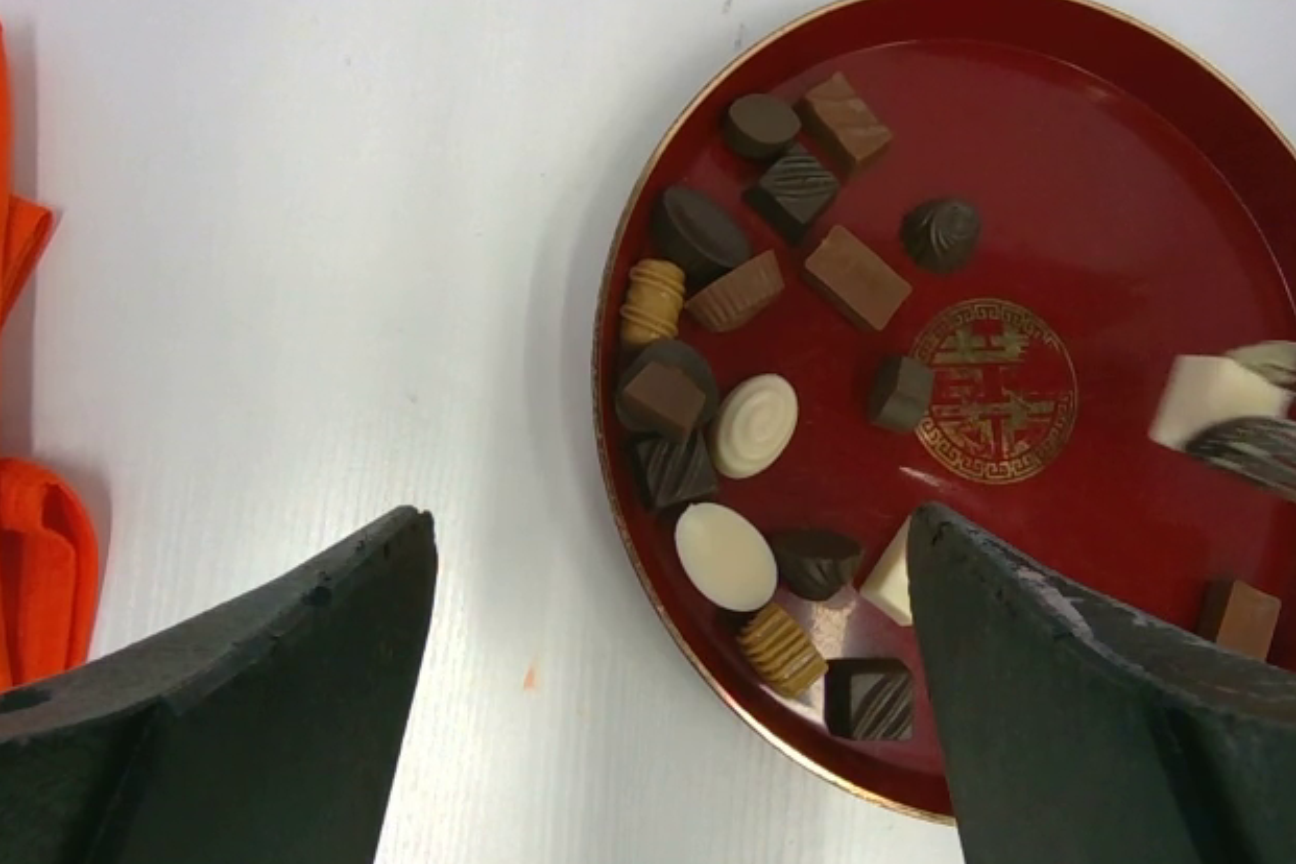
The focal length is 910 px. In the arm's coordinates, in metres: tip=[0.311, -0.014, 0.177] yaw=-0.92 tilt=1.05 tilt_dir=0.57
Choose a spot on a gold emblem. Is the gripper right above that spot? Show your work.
Gold emblem: pixel (994, 428)
Going straight down, the gripper lands at: (608, 541)
Gap right in the image ≈ 0.144 m
Gap up in the image ≈ 0.042 m
Image right, in the arm's axes = (cos(yaw), sin(yaw)) = (cos(-0.92), sin(-0.92)) = (0.606, -0.796)
Image up, in the arm's axes = (-sin(yaw), cos(yaw)) = (0.796, 0.606)
Move = gap right × image right + gap up × image up = 0.144 × (0.606, -0.796) + 0.042 × (0.796, 0.606) = (0.121, -0.089) m
Target = tip + move = (0.311, -0.014) + (0.121, -0.089) = (0.432, -0.103) m
Distance to move = √(0.121² + (-0.089)²) = 0.150 m
Lined up (within 0.02 m)? 0.150 ≥ 0.02, so no
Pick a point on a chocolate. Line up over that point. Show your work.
Chocolate: pixel (846, 272)
Going straight down, the gripper lands at: (608, 541)
Gap right in the image ≈ 0.081 m
Gap up in the image ≈ 0.094 m
Image right, in the arm's axes = (cos(yaw), sin(yaw)) = (cos(-0.92), sin(-0.92)) = (0.606, -0.796)
Image up, in the arm's axes = (-sin(yaw), cos(yaw)) = (0.796, 0.606)
Move = gap right × image right + gap up × image up = 0.081 × (0.606, -0.796) + 0.094 × (0.796, 0.606) = (0.124, -0.008) m
Target = tip + move = (0.311, -0.014) + (0.124, -0.008) = (0.435, -0.022) m
Distance to move = √(0.124² + (-0.008)²) = 0.124 m
Lined up to begin with (within 0.02 m)? 0.124 ≥ 0.02, so no
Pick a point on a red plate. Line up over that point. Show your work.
Red plate: pixel (1165, 251)
Going straight down, the gripper lands at: (608, 541)
Gap right in the image ≈ 0.221 m
Gap up in the image ≈ 0.113 m
Image right, in the arm's axes = (cos(yaw), sin(yaw)) = (cos(-0.92), sin(-0.92)) = (0.606, -0.796)
Image up, in the arm's axes = (-sin(yaw), cos(yaw)) = (0.796, 0.606)
Move = gap right × image right + gap up × image up = 0.221 × (0.606, -0.796) + 0.113 × (0.796, 0.606) = (0.224, -0.107) m
Target = tip + move = (0.311, -0.014) + (0.224, -0.107) = (0.535, -0.121) m
Distance to move = √(0.224² + (-0.107)²) = 0.248 m
Lined up to begin with (within 0.02 m)? 0.248 ≥ 0.02, so no
